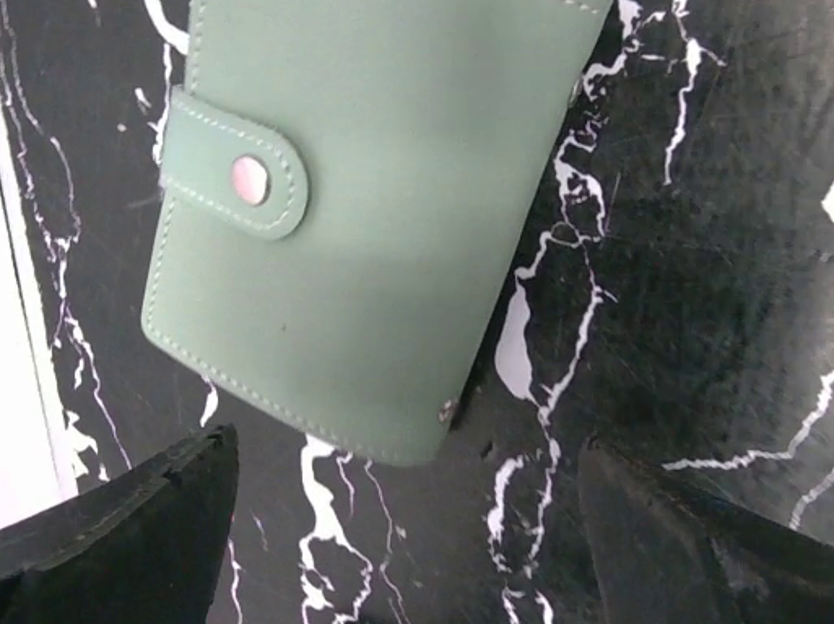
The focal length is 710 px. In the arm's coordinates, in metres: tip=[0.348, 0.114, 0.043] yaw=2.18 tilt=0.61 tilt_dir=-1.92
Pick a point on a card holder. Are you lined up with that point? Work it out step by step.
Card holder: pixel (369, 104)
Spot straight below the gripper: (420, 425)
Gap right in the image ≈ -0.008 m
Gap up in the image ≈ 0.068 m
Image right, in the arm's axes = (cos(yaw), sin(yaw)) = (cos(2.18), sin(2.18)) = (-0.572, 0.820)
Image up, in the arm's axes = (-sin(yaw), cos(yaw)) = (-0.820, -0.572)
Move = gap right · image right + gap up · image up = -0.008 · (-0.572, 0.820) + 0.068 · (-0.820, -0.572) = (-0.051, -0.045) m
Target = tip + move = (0.348, 0.114) + (-0.051, -0.045) = (0.297, 0.069) m
Distance to move = √((-0.051)² + (-0.045)²) = 0.068 m
Lined up (within 0.02 m)? 0.068 ≥ 0.02, so no
